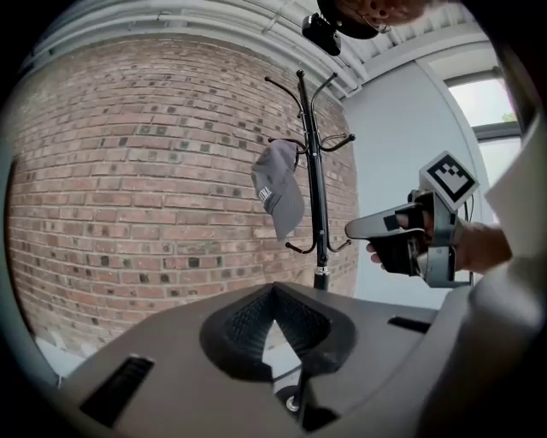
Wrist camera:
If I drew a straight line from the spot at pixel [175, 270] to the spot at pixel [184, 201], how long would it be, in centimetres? Around 27.3 cm
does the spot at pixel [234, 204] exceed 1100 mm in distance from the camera No
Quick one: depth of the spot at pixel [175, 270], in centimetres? Around 41.1 cm
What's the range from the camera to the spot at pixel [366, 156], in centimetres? Around 112.0 cm
